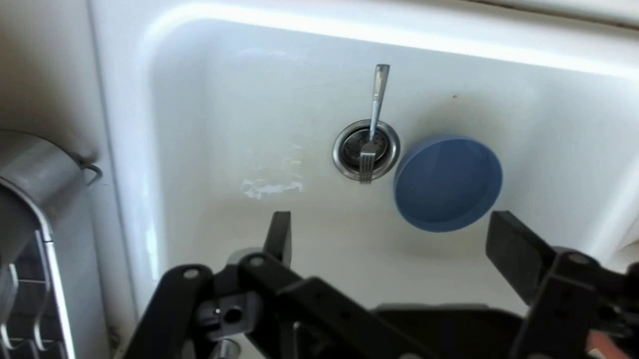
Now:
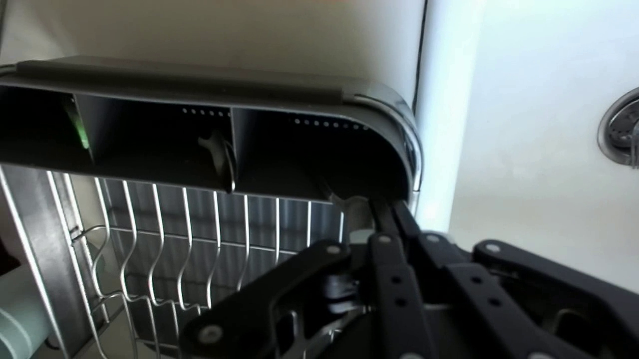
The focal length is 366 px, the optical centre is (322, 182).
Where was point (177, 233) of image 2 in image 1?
out of view
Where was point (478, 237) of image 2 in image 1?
[247, 237]
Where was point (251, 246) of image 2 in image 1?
out of view
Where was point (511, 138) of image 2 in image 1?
[265, 155]
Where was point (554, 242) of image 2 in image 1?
[310, 238]
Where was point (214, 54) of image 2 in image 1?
out of view
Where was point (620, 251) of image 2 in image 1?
[358, 244]
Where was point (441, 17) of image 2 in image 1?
[114, 75]
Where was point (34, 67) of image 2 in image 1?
out of view
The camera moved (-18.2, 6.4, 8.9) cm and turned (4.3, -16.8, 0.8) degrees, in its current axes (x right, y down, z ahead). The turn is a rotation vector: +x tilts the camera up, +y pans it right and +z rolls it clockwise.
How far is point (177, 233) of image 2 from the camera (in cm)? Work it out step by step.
Match in image 1: out of view, so can't triangulate
Estimated depth ≈ 38.0 cm
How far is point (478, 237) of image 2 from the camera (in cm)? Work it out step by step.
Match in image 1: (247, 237)
Lens distortion: small
Corrected for the turn = (247, 237) rotated by (-4.3, 16.8, -0.8) degrees = (356, 265)
Shift in x = 356 - 478 = -122 px
Pixels from centre = 356 - 322 = 34 px
Depth = (focal length * move right - pixels from centre * move ahead) / shift = (366 * (-18.2) - 34 * 8.9) / (-122) = (-6661.2 - 302.6) / (-122) = -6963.8 / (-122) = 57.1 cm
